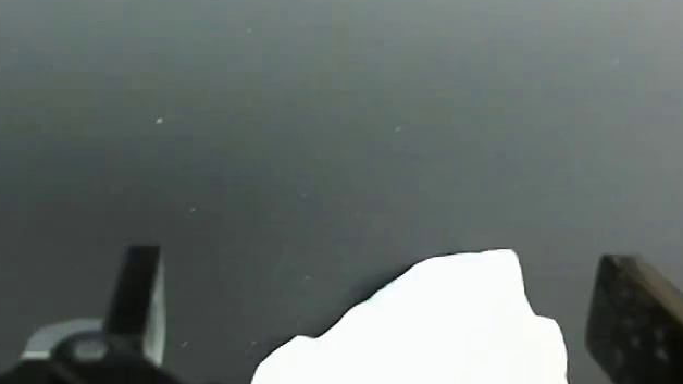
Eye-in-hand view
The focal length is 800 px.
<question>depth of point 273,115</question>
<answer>Somewhere near 47.8 centimetres.</answer>
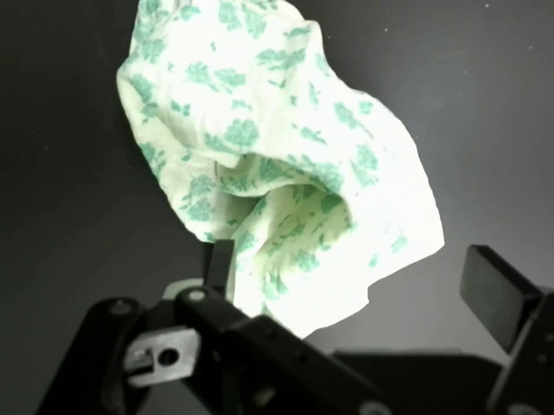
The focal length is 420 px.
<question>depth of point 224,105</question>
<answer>Somewhere near 17.8 centimetres.</answer>
